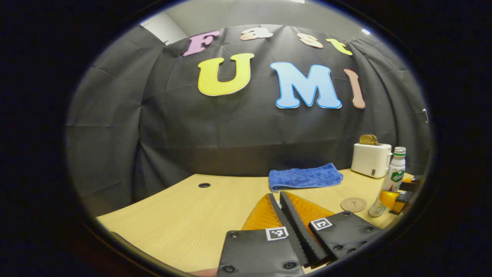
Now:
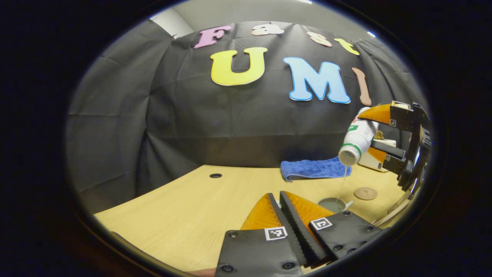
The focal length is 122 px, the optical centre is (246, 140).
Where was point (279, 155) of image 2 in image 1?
[268, 164]
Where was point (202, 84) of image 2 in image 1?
[190, 95]
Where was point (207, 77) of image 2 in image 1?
[194, 87]
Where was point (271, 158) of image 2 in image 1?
[260, 167]
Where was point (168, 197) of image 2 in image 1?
[159, 206]
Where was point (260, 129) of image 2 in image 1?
[246, 139]
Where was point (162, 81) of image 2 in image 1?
[153, 91]
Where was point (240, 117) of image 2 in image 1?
[226, 127]
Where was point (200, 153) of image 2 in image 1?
[190, 163]
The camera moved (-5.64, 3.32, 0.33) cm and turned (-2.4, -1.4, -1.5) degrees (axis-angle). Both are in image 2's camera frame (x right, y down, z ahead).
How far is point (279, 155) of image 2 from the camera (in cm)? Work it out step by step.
In image 1: (268, 164)
Lens distortion: small
With the camera's turn undone = (268, 164) rotated by (2.4, 1.4, 1.5) degrees = (270, 159)
Parallax in x = 270 - 279 = -9 px, too small to triangulate
Depth by eye ≈ 68.5 cm
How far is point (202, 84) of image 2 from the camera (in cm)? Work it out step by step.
In image 1: (190, 95)
Lens distortion: too large to triangulate
Depth by eye ≈ 65.4 cm
